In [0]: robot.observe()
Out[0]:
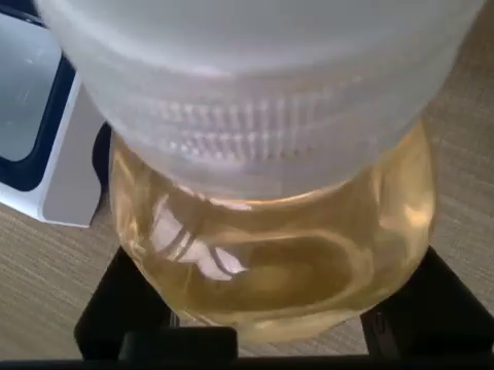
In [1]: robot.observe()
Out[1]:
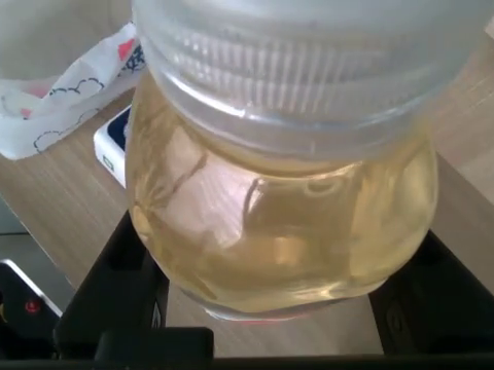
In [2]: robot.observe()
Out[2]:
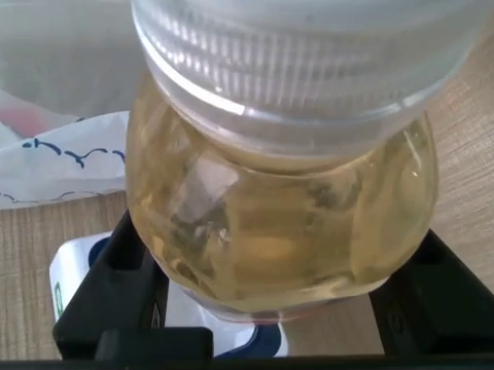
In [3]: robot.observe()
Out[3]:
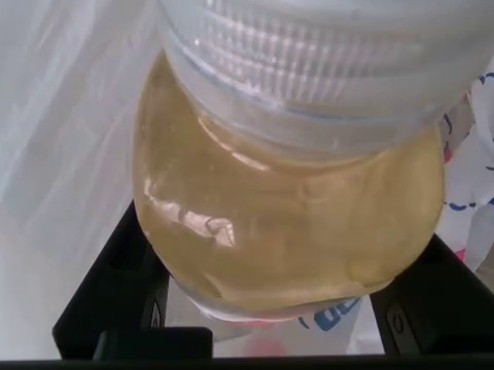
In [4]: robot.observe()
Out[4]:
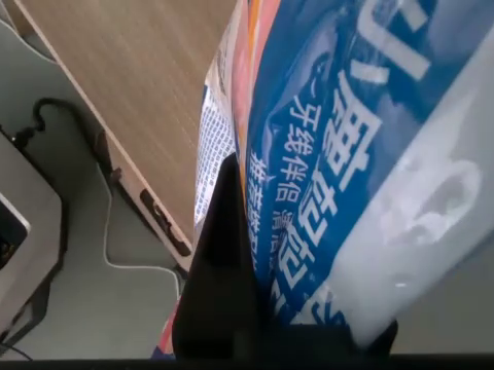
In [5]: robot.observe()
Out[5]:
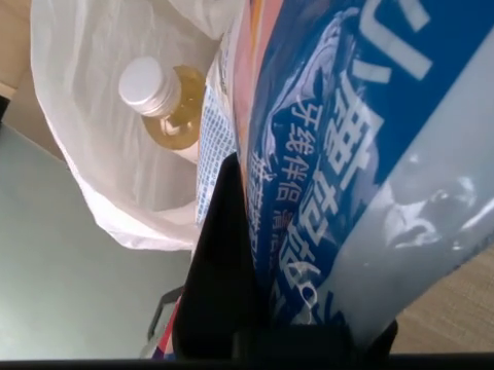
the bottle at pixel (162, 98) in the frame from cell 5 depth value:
21.8 cm
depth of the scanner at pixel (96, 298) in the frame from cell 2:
7.1 cm
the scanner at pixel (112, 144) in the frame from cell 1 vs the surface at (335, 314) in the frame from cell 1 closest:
The scanner at pixel (112, 144) in the frame from cell 1
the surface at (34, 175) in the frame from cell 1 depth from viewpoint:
35.1 cm
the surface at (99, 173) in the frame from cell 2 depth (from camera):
15.9 cm
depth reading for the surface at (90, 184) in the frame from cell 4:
96.9 cm
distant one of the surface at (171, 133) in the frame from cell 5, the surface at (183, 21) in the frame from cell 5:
The surface at (183, 21) in the frame from cell 5
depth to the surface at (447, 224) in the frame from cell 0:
18.3 cm
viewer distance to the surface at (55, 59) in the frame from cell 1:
39.7 cm
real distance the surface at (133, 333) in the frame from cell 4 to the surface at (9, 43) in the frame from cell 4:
92.5 cm
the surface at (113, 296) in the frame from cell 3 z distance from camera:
7.1 cm
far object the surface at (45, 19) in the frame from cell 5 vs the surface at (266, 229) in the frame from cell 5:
The surface at (45, 19) in the frame from cell 5
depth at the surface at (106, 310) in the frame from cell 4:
93.6 cm
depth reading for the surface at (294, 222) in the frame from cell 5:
7.0 cm
